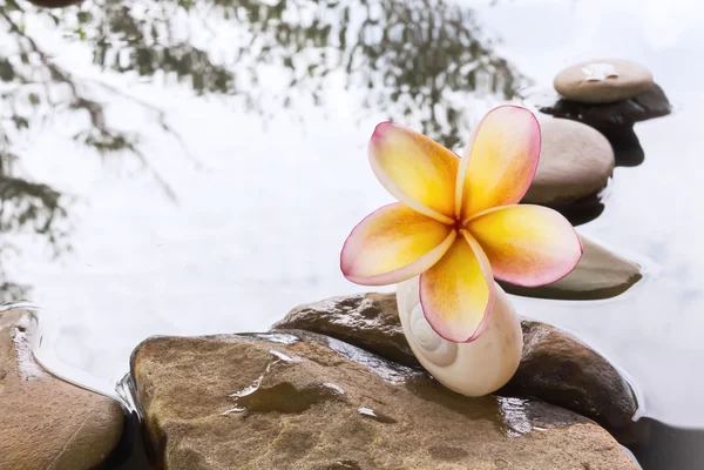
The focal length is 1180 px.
Between the plumeria flower and the flat round stone located at [603, 80], the one that comes first in depth is the plumeria flower.
Measured from the camera, the white spiral shell is thirty-nine centimetres away.
In the depth comparison of the surface at [532, 99] and the large brown rock located at [536, 368], the closer one is the large brown rock located at [536, 368].
The depth of the surface at [617, 353] is forty-five centimetres.
Out of the surface at [163, 353] and the surface at [292, 39], closest to the camera is the surface at [163, 353].
The estimated distance from the large brown rock located at [536, 368] to the white spiral shell located at [464, 357] is four centimetres.
